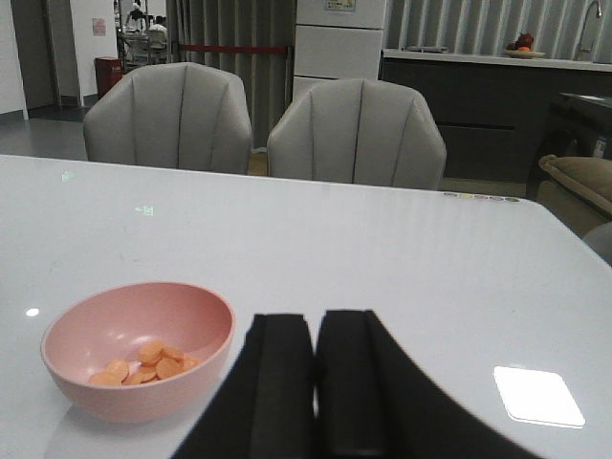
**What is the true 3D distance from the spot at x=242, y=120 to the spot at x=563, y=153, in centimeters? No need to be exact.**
As the crow flies, the spot at x=242, y=120 to the spot at x=563, y=153 is 128cm.

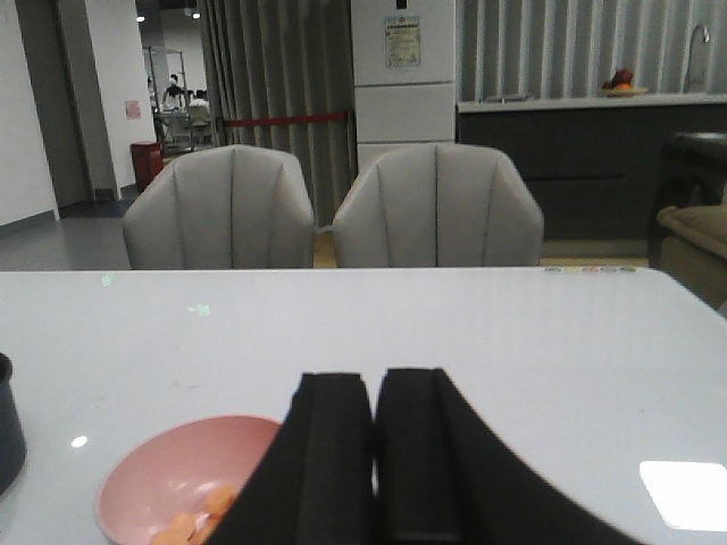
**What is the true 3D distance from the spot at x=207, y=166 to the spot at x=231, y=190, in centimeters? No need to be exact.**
As the crow flies, the spot at x=207, y=166 to the spot at x=231, y=190 is 8cm.

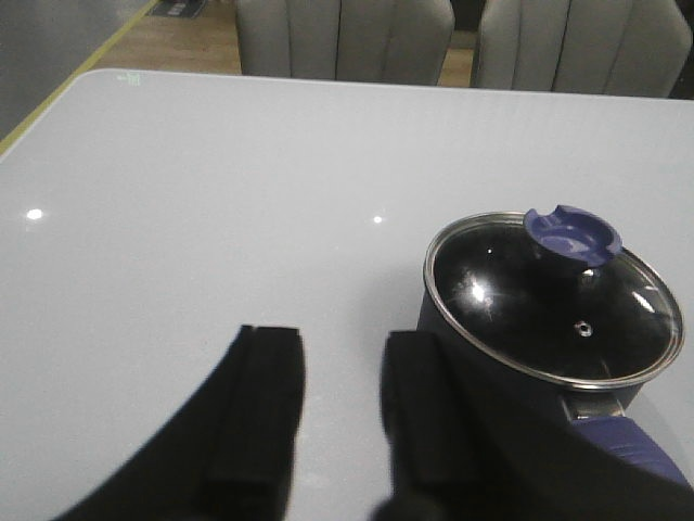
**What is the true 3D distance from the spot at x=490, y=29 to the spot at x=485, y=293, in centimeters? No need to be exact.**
As the crow flies, the spot at x=490, y=29 to the spot at x=485, y=293 is 93cm.

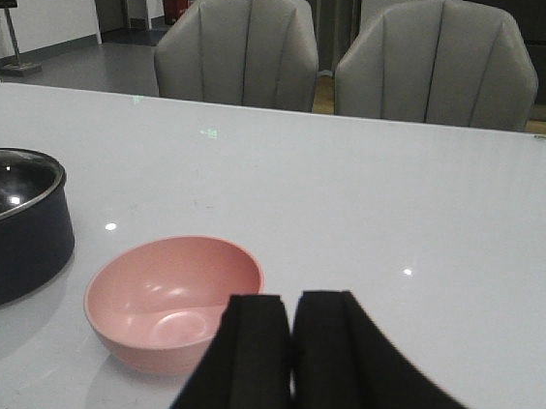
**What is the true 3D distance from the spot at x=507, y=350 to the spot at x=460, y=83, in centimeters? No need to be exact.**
As the crow flies, the spot at x=507, y=350 to the spot at x=460, y=83 is 94cm.

